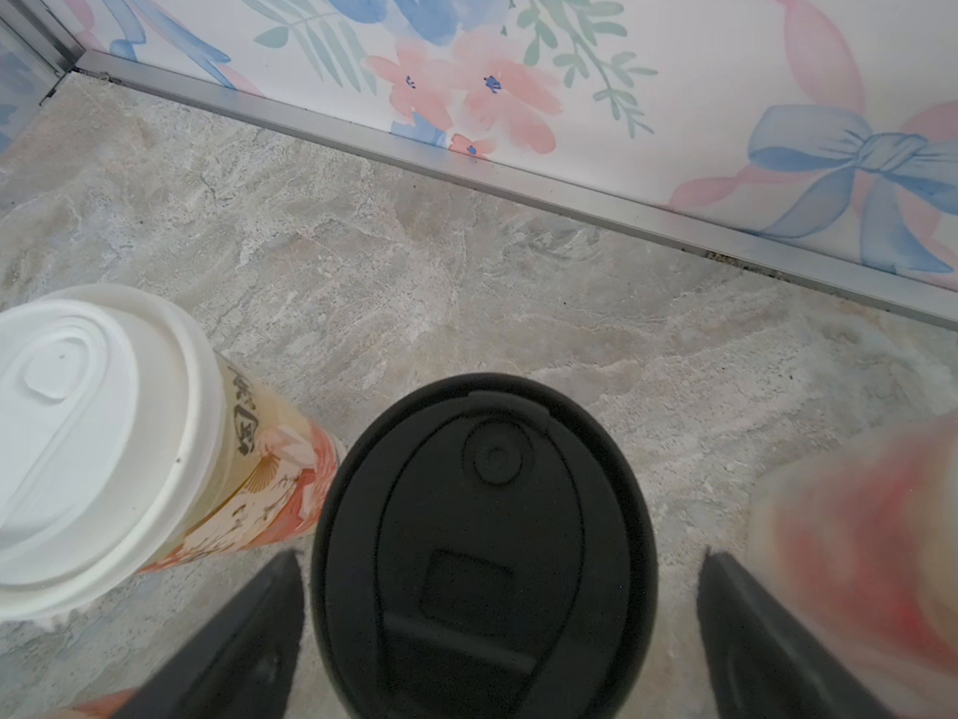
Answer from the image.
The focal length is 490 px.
> The white-lidded cup seen at column 41, row 455, relative to the gripper: left side or right side? Tell me briefly.
Left for the white-lidded cup seen at column 41, row 455.
> The black-lidded cup seen at column 487, row 469 — depth? Tell me briefly.
Depth: 119 mm.
> Ignoring left-right and up-down, how far ahead of the fingers along the tool axis is the white-lidded cup seen at column 41, row 455? Tell me briefly.
Something like 35 mm.
> I need to line up with the black-lidded cup seen at column 487, row 469. How far sideways? Tell me briefly.
Best guess: 7 mm left.
